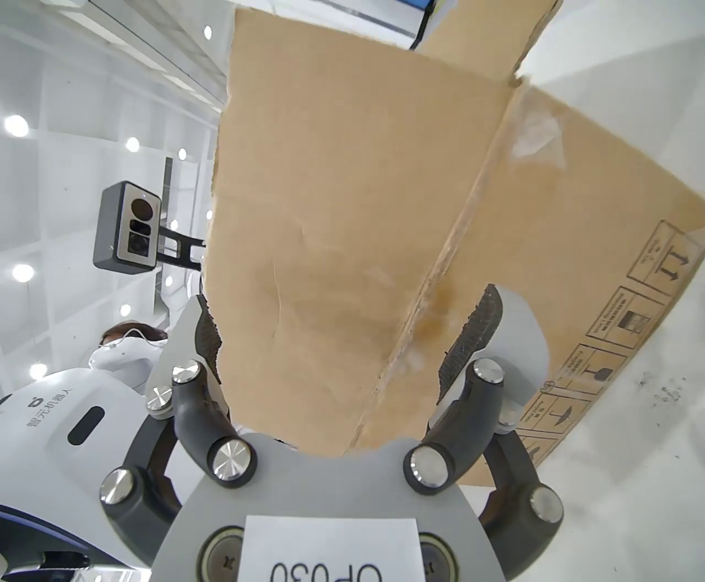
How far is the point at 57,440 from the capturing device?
346mm

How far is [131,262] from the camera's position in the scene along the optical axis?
211mm

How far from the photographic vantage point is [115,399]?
1.451 feet

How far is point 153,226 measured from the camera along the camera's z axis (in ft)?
0.773
